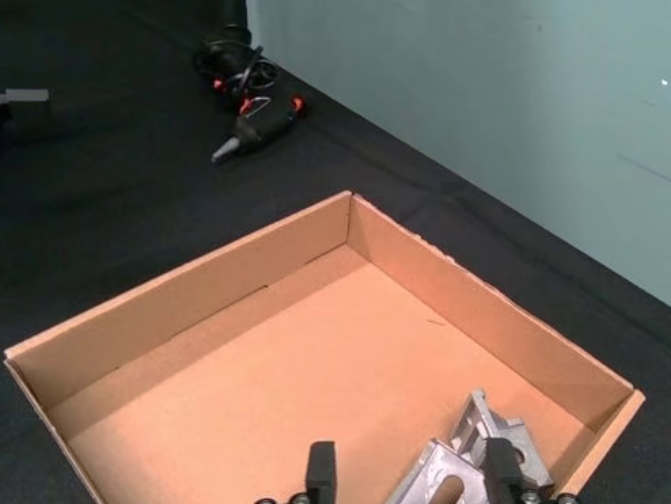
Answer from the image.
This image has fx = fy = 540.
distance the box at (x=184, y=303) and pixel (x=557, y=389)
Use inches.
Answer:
7.9 inches
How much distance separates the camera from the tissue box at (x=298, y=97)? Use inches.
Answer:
not found
